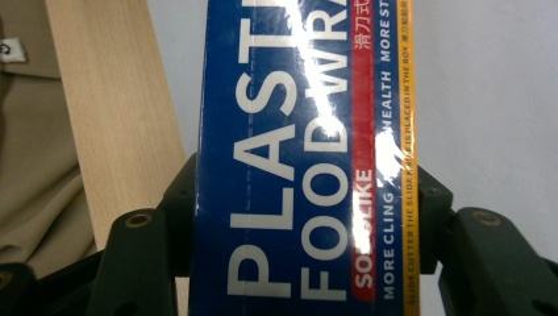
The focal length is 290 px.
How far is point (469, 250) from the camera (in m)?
0.06
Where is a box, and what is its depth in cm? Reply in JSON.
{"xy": [307, 221], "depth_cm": 7.0}
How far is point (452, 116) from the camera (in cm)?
14.1
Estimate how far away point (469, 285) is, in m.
0.06
